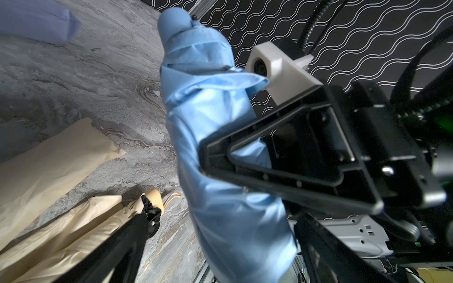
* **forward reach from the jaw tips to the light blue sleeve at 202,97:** 0.02 meters.
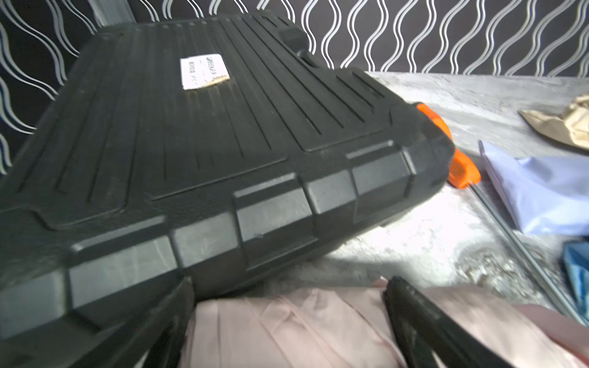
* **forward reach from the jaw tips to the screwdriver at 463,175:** 0.11 meters.
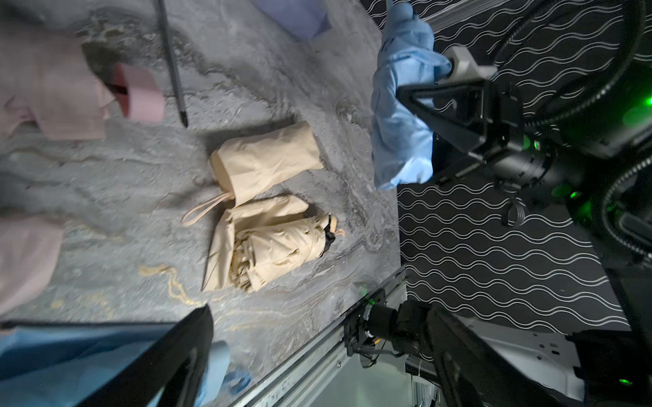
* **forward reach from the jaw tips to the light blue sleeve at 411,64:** 0.18 meters.
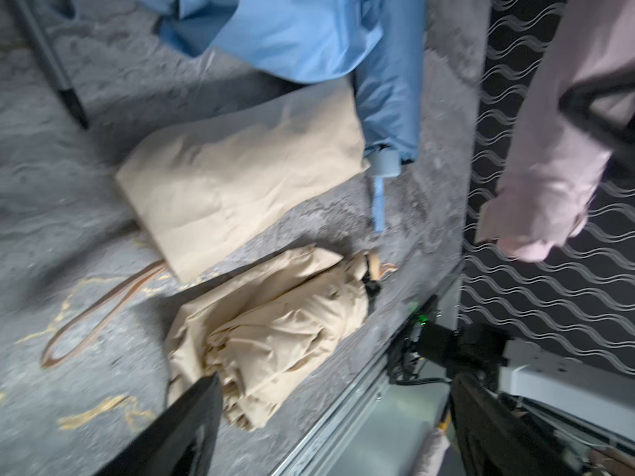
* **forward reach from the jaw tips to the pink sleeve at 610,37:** 0.12 meters.
